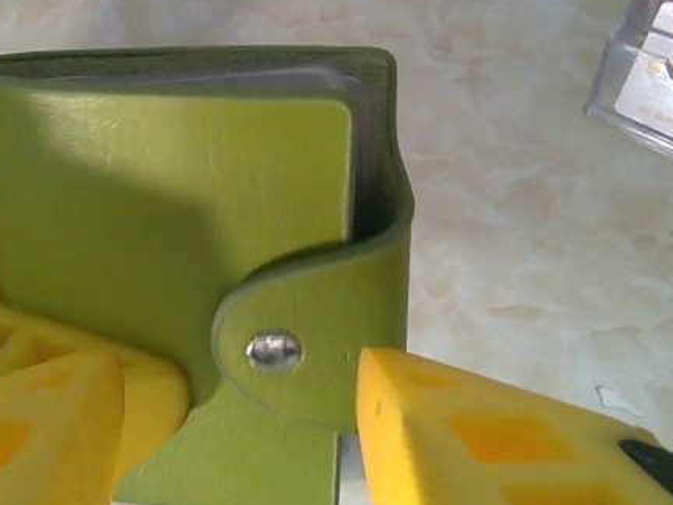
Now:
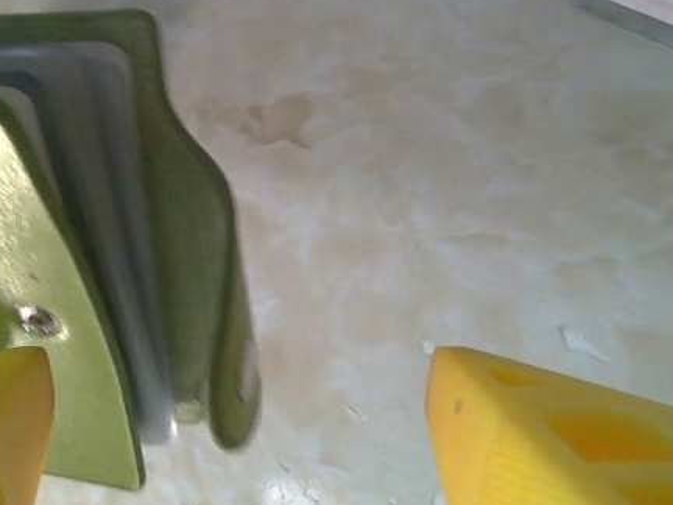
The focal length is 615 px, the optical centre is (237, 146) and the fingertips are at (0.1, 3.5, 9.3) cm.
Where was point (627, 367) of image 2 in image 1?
[657, 419]
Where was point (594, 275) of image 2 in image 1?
[621, 341]
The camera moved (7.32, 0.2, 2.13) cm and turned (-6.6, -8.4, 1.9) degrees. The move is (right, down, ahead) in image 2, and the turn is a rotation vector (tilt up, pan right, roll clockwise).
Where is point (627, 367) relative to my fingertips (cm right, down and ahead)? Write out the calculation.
Same point in image 1: (657, 419)
Lens distortion: small
With the camera's turn undone = (657, 419) rotated by (6.6, 8.4, -1.9) degrees = (790, 349)
Disparity in x = 790 - 627 = 163 px
Pixels from centre = 790 - 237 = 553 px
Depth = (focal length * move right - pixels from centre * move ahead) / disparity = (615 * 7.32 - 553 * 2.13) / 163 = (4501.8 - 1177.89) / 163 = 3323.91 / 163 = 20.4 cm
Right of the camera ~ 13.1 cm
Down from the camera ~ 7.4 cm
Offset = (right, down, depth) - fingertips = (13.1, 7.4, 20.4) - (0.1, 3.5, 9.3) = (13.0, 3.9, 11.1) cm
Would closing now pinch that exact spot? no
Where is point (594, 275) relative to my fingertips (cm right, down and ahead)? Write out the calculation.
Same point in image 1: (621, 341)
Lens distortion: small
With the camera's turn undone = (621, 341) rotated by (6.6, 8.4, -1.9) degrees = (751, 267)
Disparity in x = 751 - 594 = 157 px
Pixels from centre = 751 - 237 = 514 px
Depth = (focal length * move right - pixels from centre * move ahead) / disparity = (615 * 7.32 - 514 * 2.13) / 157 = (4501.8 - 1094.82) / 157 = 3406.98 / 157 = 21.7 cm
Right of the camera ~ 12.8 cm
Down from the camera ~ 4.6 cm
Offset = (right, down, depth) - fingertips = (12.8, 4.6, 21.7) - (0.1, 3.5, 9.3) = (12.7, 1.1, 12.4) cm
Would closing now pinch that exact spot? no
